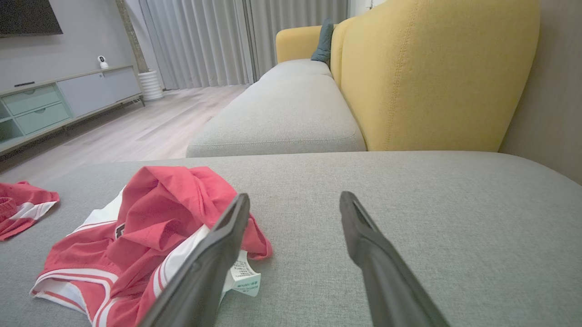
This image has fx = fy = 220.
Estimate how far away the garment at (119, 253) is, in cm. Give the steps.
Actual span ≈ 18.5 cm
Endpoints: (76, 310), (185, 167)
Apparent span = √((185 - 76)² + (310 - 167)²) = 180 px
Depth = focal length × actual span / apparent span = 220 × 18.5 / 180 = 22.6 cm
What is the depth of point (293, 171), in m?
0.397
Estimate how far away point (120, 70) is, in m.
2.448
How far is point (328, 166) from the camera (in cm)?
40.9
